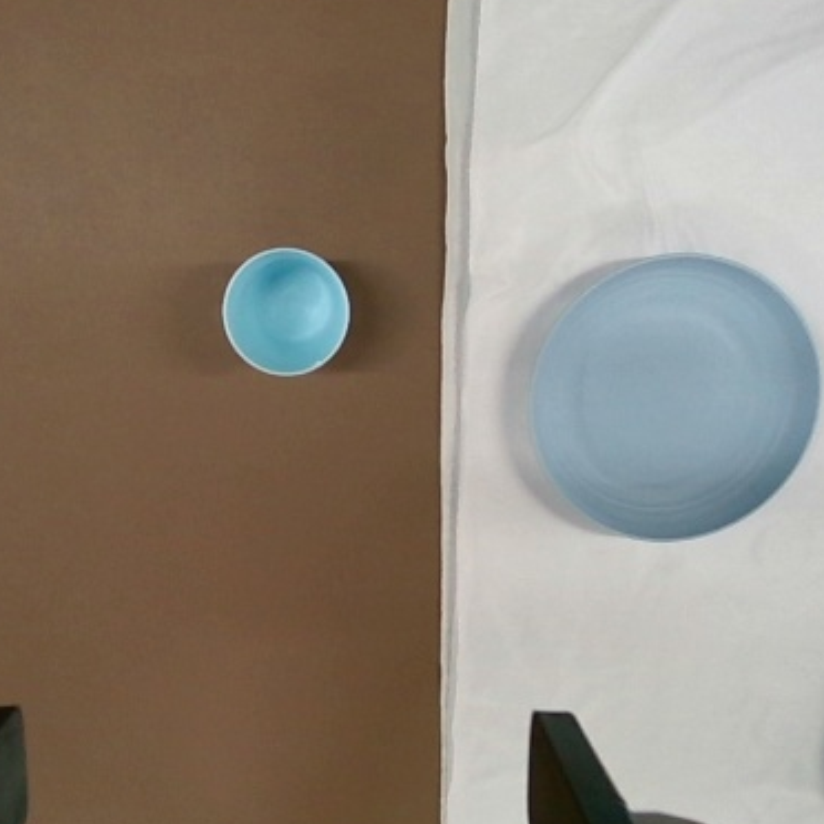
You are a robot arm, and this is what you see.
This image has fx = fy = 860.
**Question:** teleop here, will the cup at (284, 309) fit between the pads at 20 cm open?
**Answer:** yes

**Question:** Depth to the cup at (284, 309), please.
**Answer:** approx. 59.0 cm

